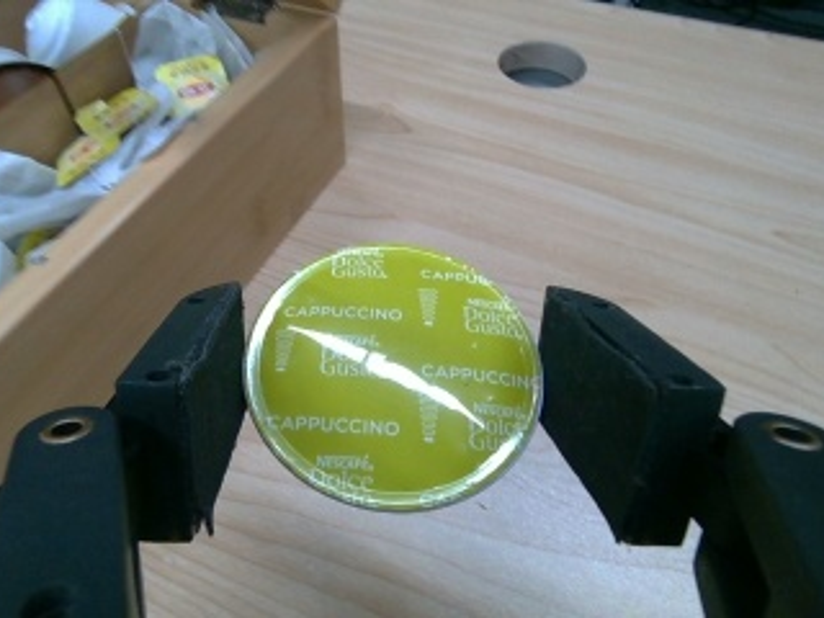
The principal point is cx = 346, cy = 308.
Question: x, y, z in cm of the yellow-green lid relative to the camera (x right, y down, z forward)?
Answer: (0.7, 0.9, 8.7)

